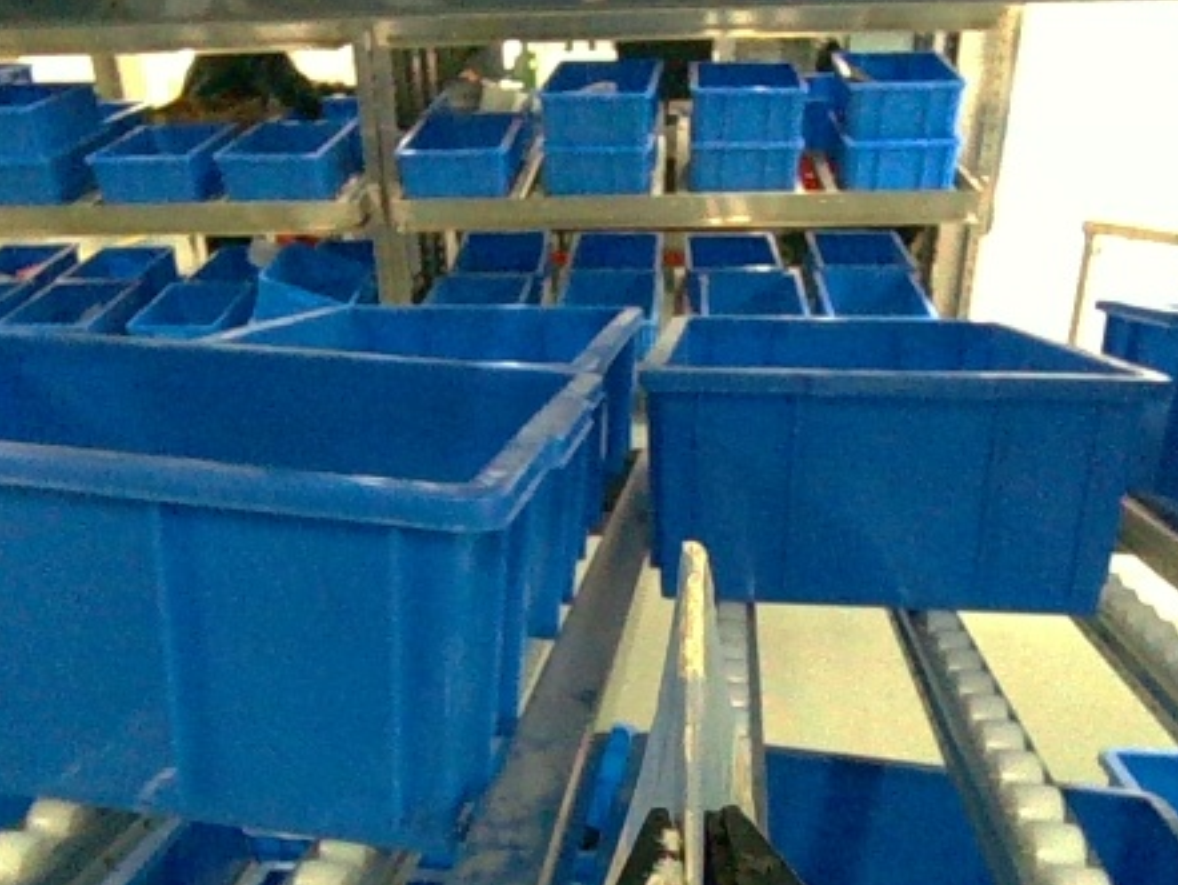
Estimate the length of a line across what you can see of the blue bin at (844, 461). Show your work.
True size ≈ 33.1 cm
Edges: (650, 453), (1127, 474)
Size in the image = √((1127 − 650)² + (474 − 453)²) = 477 px
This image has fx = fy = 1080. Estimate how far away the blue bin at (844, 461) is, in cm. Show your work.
Distance = focal length × true size ÷ size in the image = 1080 × 33.1 ÷ 477 = 74.9 cm
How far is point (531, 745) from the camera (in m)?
0.516
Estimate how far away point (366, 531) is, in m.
0.400
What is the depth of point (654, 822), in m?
0.089
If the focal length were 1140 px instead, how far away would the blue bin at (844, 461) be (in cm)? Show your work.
Distance = focal length × true size ÷ size in the image = 1140 × 33.1 ÷ 477 = 79.1 cm
